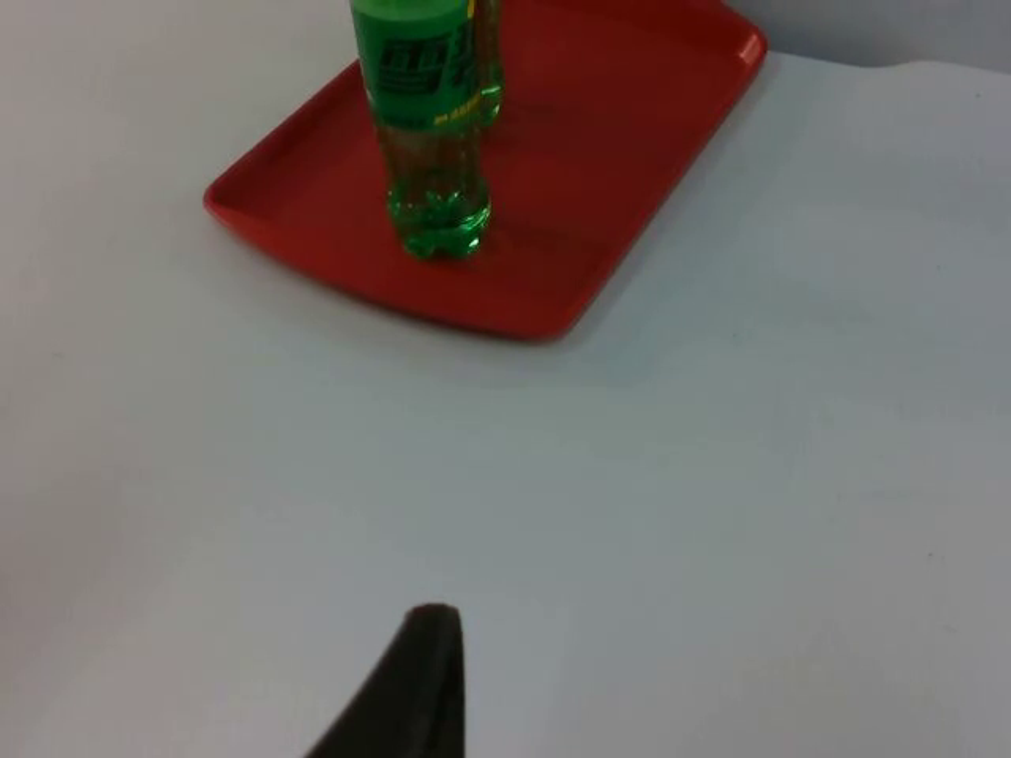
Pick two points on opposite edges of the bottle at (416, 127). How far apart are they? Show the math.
Actual size ≈ 5.5 cm
Opposite edges: (376, 131), (479, 123)
Apparent size = √((479 − 376)² + (131 − 123)²) = 103 px
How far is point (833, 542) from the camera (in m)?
0.443
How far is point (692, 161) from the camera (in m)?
0.626
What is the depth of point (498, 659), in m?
0.412
